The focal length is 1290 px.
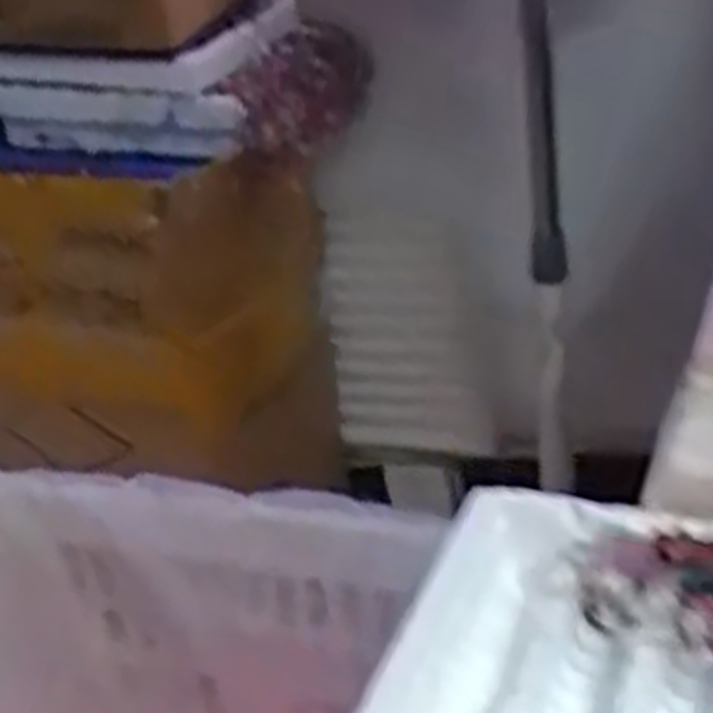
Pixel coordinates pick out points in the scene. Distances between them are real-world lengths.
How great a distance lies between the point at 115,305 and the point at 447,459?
0.621 m

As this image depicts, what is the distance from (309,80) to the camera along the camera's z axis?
1495 mm

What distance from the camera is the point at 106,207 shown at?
1.353m

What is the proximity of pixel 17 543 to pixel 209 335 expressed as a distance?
381 millimetres

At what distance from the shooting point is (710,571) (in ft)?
1.458

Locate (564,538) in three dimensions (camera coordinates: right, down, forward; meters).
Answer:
(0.075, 0.066, 0.472)

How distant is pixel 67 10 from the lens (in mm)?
1287

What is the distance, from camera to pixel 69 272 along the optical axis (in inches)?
55.77

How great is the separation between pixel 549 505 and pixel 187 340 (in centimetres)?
103.7

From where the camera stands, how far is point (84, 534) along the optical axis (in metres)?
1.179

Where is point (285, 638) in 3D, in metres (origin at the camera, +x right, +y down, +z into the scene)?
(-0.063, 0.248, 1.151)

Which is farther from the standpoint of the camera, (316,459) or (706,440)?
(316,459)

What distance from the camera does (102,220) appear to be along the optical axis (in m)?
1.365

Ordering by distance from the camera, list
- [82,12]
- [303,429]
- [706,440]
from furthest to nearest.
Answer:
[303,429], [82,12], [706,440]

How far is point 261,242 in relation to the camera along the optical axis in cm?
143.2

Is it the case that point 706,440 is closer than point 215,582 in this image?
Yes

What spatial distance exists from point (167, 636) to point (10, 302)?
46.4 cm

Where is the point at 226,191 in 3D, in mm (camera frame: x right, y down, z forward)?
(-140, -177, 1369)

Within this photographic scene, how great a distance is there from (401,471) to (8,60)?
0.830 m

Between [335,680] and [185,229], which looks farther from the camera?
[185,229]

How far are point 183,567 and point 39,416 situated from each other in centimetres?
43.8

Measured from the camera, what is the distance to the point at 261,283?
4.858 ft

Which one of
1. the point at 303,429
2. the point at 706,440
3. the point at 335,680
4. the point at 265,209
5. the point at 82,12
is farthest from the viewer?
the point at 303,429
